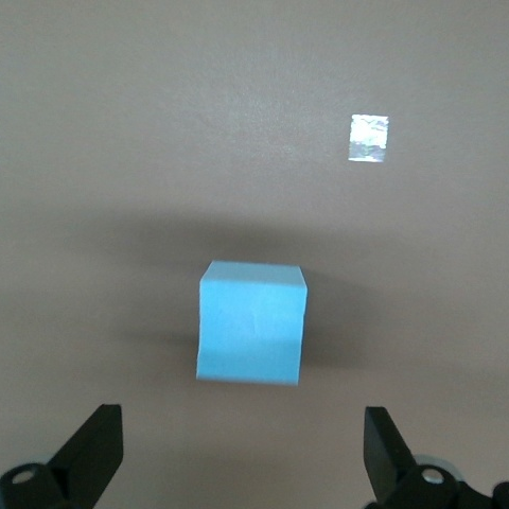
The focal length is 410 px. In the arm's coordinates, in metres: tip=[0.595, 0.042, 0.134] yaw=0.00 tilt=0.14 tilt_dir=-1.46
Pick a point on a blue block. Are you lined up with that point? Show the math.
Blue block: pixel (251, 323)
Spot straight below the gripper: (250, 340)
Offset right in the picture ≈ 0.001 m
Offset up in the picture ≈ 0.010 m
Picture right, in the arm's axes = (cos(yaw), sin(yaw)) = (cos(0.00), sin(0.00)) = (1.000, 0.000)
Picture up, in the arm's axes = (-sin(yaw), cos(yaw)) = (0.000, 1.000)
Move = offset right · picture right + offset up · picture up = 0.001 · (1.000, 0.000) + 0.010 · (0.000, 1.000) = (0.001, 0.010) m
Target = tip + move = (0.595, 0.042) + (0.001, 0.010) = (0.596, 0.052) m
Distance to move = √(0.001² + 0.010²) = 0.010 m
Lined up (within 0.02 m)? 0.010 < 0.02, so yes
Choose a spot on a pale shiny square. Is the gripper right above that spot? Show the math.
Pale shiny square: pixel (370, 139)
Spot straight below the gripper: (250, 340)
Offset right in the picture ≈ 0.082 m
Offset up in the picture ≈ 0.114 m
Picture right, in the arm's axes = (cos(yaw), sin(yaw)) = (cos(0.00), sin(0.00)) = (1.000, 0.000)
Picture up, in the arm's axes = (-sin(yaw), cos(yaw)) = (0.000, 1.000)
Move = offset right · picture right + offset up · picture up = 0.082 · (1.000, 0.000) + 0.114 · (0.000, 1.000) = (0.082, 0.114) m
Target = tip + move = (0.595, 0.042) + (0.082, 0.114) = (0.677, 0.156) m
Distance to move = √(0.082² + 0.114²) = 0.140 m
Lined up (within 0.02 m)? 0.140 ≥ 0.02, so no
